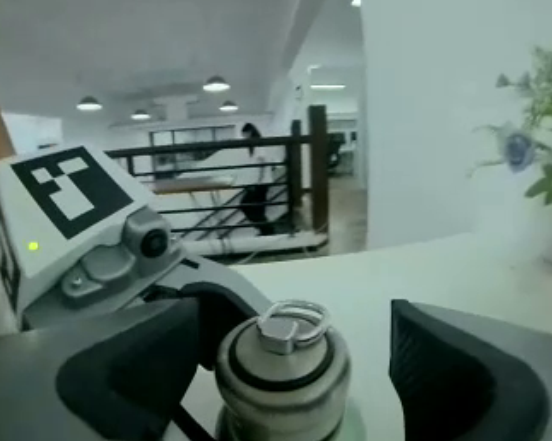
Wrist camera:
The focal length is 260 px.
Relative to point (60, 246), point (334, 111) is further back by 423.5 cm.
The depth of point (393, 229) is 85.6 cm.
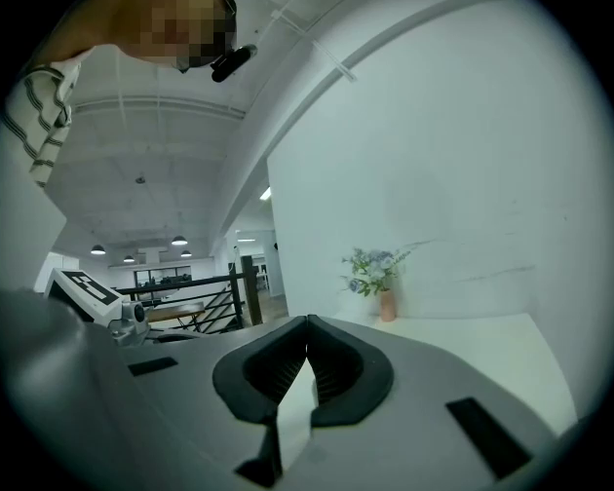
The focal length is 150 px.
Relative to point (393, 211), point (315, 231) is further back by 34.3 cm.
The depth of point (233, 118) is 173.6 cm.
